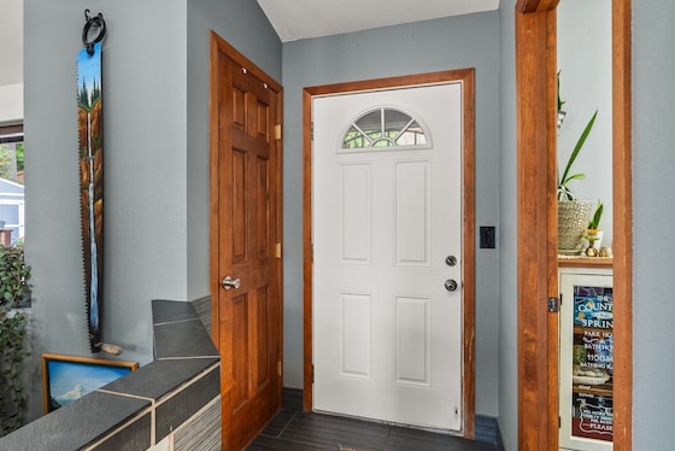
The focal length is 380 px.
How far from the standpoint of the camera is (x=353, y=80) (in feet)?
7.67

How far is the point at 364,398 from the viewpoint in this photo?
232cm

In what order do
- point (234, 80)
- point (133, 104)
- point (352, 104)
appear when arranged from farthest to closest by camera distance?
point (352, 104) → point (234, 80) → point (133, 104)

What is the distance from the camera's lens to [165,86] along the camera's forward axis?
1.59 meters

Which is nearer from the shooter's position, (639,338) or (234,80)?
(639,338)

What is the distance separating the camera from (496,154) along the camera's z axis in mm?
2108

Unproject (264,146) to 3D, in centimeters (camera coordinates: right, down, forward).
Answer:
(-44, -47, 226)

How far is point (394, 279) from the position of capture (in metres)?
2.27

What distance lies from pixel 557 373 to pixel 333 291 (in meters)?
1.30

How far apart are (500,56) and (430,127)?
51cm

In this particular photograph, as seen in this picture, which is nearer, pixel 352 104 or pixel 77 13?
pixel 77 13

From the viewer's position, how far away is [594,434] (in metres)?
1.66

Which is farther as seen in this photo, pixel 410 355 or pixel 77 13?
pixel 410 355

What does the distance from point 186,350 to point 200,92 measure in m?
1.18

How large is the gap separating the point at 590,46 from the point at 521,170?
1091mm

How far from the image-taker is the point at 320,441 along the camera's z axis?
208 cm

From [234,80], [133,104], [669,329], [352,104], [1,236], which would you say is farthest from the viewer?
[1,236]

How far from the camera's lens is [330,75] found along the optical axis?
7.80 feet

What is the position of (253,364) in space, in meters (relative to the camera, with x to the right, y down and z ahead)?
(-0.47, 0.78, 2.14)

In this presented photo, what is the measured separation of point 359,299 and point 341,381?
53 cm

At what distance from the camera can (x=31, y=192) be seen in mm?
1807

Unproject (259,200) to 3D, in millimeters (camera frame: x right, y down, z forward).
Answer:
(-454, -145, 2213)

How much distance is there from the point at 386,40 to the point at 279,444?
2395 millimetres
